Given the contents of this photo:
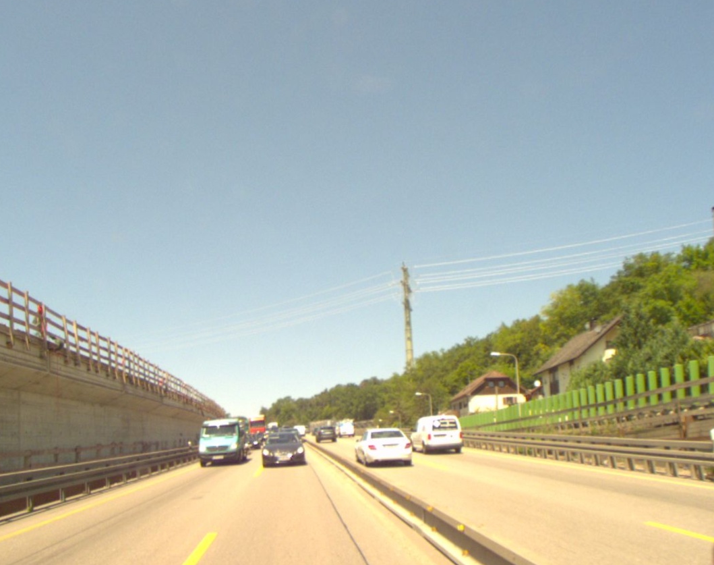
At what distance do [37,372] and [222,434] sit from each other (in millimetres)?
11627

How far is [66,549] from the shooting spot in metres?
8.06

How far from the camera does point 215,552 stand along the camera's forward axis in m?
7.69

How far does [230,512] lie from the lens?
11.7 metres

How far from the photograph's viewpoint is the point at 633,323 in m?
46.8

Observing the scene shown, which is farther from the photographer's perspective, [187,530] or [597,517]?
[597,517]

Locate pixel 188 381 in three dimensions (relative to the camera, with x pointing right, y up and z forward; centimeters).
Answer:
(-1388, -798, 4872)

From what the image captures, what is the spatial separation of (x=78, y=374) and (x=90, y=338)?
215 centimetres

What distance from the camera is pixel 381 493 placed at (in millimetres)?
11925

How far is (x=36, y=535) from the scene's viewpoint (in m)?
9.50

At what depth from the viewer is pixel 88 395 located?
2520 centimetres

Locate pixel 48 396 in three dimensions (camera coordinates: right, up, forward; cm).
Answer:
(-1170, -415, 2185)

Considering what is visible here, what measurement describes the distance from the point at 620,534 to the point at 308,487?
916cm

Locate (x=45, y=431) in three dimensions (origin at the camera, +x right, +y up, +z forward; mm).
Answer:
(-11690, -5397, 21242)

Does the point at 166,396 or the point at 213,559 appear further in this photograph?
the point at 166,396

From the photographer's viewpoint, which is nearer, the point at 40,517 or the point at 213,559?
the point at 213,559

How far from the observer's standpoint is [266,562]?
7.00 m

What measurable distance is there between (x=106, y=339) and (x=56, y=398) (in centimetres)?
452

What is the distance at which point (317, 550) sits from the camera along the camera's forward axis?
775 cm

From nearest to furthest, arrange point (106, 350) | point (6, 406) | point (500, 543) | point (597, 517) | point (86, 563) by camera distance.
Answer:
1. point (86, 563)
2. point (500, 543)
3. point (597, 517)
4. point (6, 406)
5. point (106, 350)

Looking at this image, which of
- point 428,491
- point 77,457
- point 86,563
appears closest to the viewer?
point 86,563

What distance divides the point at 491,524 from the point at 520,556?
8.69ft

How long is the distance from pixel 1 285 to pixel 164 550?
40.0 feet
